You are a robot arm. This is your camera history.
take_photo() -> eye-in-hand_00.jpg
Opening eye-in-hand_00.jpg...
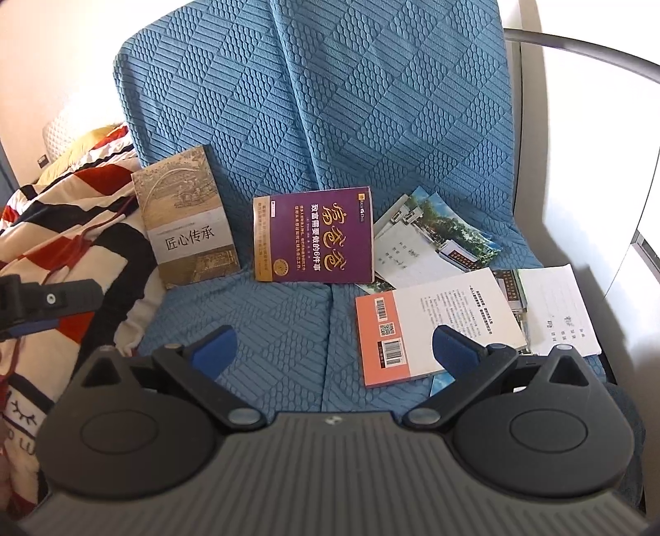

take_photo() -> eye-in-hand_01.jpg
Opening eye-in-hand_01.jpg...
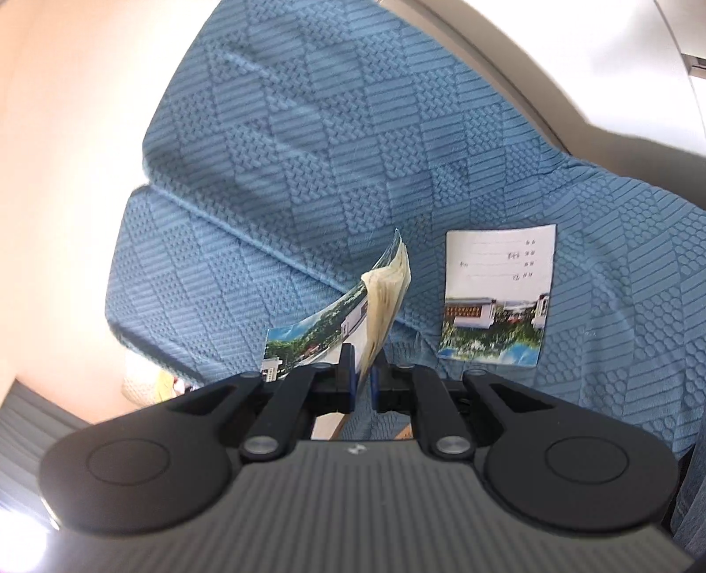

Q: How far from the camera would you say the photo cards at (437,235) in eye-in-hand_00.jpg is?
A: Roughly 487 mm.
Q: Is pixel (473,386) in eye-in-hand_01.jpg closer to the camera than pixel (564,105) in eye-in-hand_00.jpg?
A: Yes.
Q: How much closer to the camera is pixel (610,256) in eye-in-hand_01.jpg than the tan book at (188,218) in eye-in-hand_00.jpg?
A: 267 mm.
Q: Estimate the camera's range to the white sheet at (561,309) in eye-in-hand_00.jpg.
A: Roughly 328 mm.
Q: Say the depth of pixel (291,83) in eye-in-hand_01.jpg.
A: Roughly 337 mm.
